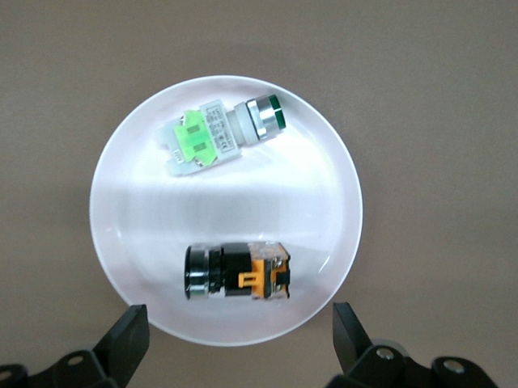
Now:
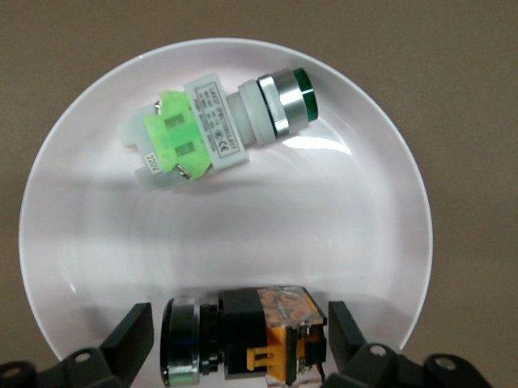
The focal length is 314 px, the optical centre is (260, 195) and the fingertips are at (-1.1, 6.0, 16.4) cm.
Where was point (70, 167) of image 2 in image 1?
[122, 159]
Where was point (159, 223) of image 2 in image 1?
[180, 198]
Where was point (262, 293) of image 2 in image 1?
[251, 245]
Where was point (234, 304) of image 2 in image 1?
[231, 249]
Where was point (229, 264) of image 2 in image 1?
[228, 226]
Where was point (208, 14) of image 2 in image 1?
[214, 55]
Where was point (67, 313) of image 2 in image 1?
[119, 258]
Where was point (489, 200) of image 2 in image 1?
[407, 183]
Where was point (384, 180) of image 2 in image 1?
[333, 169]
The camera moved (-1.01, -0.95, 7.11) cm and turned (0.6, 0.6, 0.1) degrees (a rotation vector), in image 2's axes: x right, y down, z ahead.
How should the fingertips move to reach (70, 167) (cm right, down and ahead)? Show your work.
Match in image 1: (122, 159)
Lens distortion: small
Without the rotation = (122, 159) rotated by (-0.6, -0.6, -0.1) degrees = (118, 162)
Disparity in x = 118 - 70 = 48 px
Pixels from centre = 118 - 260 = -142 px
Depth = (focal length * move right - pixels from centre * move ahead) / disparity = (314 * (-1.01) - (-142) * 7.11) / 48 = (-317.14 - (-1009.62)) / 48 = 692.48 / 48 = 14.4 cm
Right of the camera = (x - centre x) * depth / focal length = (70 - 260) * 14.4 / 314 = -8.7 cm
Down from the camera = (y - centre y) * depth / focal length = (167 - 195) * 14.4 / 314 = -1.3 cm
From the fingertips = (right, down, depth) - fingertips = (-8.7, -1.3, 14.4) - (-1.1, 6.0, 16.4) = (-7.6, -7.3, -2.0) cm
Would closing now pinch that exact spot? no
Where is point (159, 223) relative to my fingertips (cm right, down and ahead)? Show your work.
Match in image 1: (180, 198)
Lens distortion: small
Without the rotation = (180, 198) rotated by (-0.6, -0.6, -0.1) degrees = (176, 201)
Disparity in y = 201 - 223 = -22 px
Pixels from centre = 201 - 195 = 6 px
Depth = (focal length * move down - pixels from centre * move ahead) / disparity = (314 * (-0.95) - 6 * 7.11) / (-22) = (-298.3 - 42.66) / (-22) = -340.96 / (-22) = 15.5 cm
Right of the camera = (x - centre x) * depth / focal length = (159 - 260) * 15.5 / 314 = -5.0 cm
Down from the camera = (y - centre y) * depth / focal length = (223 - 195) * 15.5 / 314 = 1.4 cm
From the fingertips = (right, down, depth) - fingertips = (-5.0, 1.4, 15.5) - (-1.1, 6.0, 16.4) = (-3.9, -4.6, -0.9) cm
Would closing now pinch that exact spot? no
